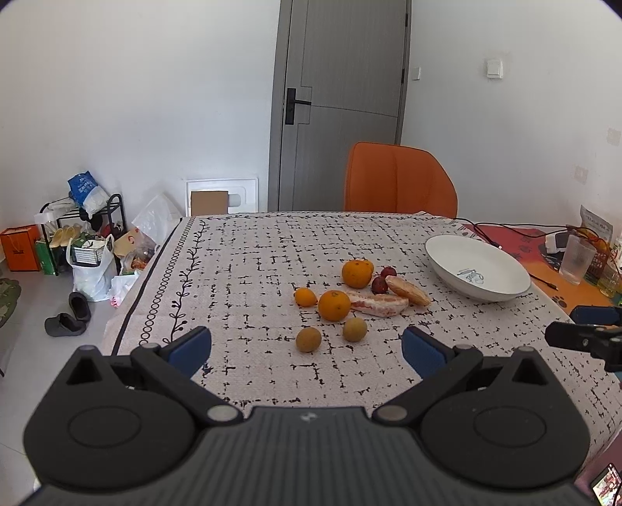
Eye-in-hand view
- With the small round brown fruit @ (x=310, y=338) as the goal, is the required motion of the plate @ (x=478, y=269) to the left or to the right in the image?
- left
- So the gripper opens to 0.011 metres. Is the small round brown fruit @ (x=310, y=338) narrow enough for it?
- no
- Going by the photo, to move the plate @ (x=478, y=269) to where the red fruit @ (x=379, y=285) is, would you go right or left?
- left
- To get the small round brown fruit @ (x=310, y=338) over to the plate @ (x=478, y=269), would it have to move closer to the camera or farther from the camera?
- farther
